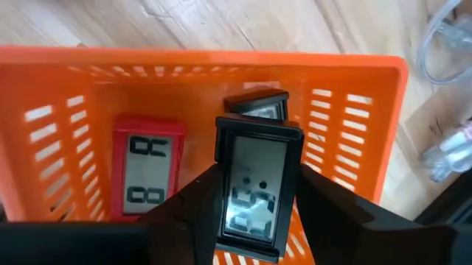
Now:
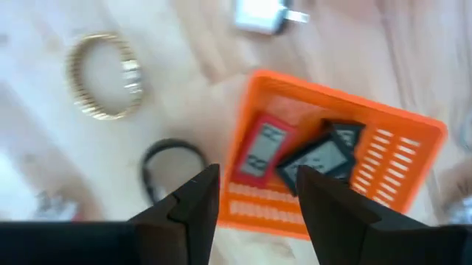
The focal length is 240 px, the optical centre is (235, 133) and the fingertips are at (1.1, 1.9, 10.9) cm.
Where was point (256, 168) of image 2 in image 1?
[147, 202]
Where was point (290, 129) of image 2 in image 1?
[178, 130]
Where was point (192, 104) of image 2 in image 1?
out of view
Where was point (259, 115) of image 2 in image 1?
[114, 123]
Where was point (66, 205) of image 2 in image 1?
out of view
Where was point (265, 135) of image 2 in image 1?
[138, 152]
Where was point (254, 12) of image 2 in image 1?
out of view
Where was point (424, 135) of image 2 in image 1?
[378, 83]
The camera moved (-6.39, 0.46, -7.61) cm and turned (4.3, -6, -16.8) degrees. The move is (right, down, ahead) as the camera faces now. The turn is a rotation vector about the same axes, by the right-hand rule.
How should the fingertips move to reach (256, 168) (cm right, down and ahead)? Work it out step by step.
In image 1: (147, 202)
Lens distortion: small
Without the rotation = (147, 202) rotated by (-4.3, 6, 16.8) degrees = (155, 194)
Disparity in x = 155 - 256 = -101 px
Pixels from centre = 155 - 235 = -80 px
Depth = (focal length * move right - pixels from centre * move ahead) / disparity = (240 * (-6.39) - (-80) * (-7.61)) / (-101) = (-1533.6 - 608.8) / (-101) = -2142.4 / (-101) = 21.2 cm
Right of the camera = (x - centre x) * depth / focal length = (256 - 235) * 21.2 / 240 = 1.9 cm
Down from the camera = (y - centre y) * depth / focal length = (168 - 133) * 21.2 / 240 = 3.1 cm
From the fingertips = (right, down, depth) - fingertips = (1.9, 3.1, 21.2) - (1.1, 1.9, 10.9) = (0.8, 1.2, 10.3) cm
Is that point where the fingertips would close? no
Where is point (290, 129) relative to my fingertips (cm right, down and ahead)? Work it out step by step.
In image 1: (178, 130)
Lens distortion: small
Without the rotation = (178, 130) rotated by (-4.3, 6, 16.8) degrees = (204, 135)
Disparity in x = 204 - 290 = -86 px
Pixels from centre = 204 - 235 = -31 px
Depth = (focal length * move right - pixels from centre * move ahead) / disparity = (240 * (-6.39) - (-31) * (-7.61)) / (-86) = (-1533.6 - 235.91) / (-86) = -1769.51 / (-86) = 20.6 cm
Right of the camera = (x - centre x) * depth / focal length = (290 - 235) * 20.6 / 240 = 4.7 cm
Down from the camera = (y - centre y) * depth / focal length = (129 - 133) * 20.6 / 240 = -0.3 cm
From the fingertips = (right, down, depth) - fingertips = (4.7, -0.3, 20.6) - (1.1, 1.9, 10.9) = (3.6, -2.2, 9.7) cm
Is that point where the fingertips would close? no
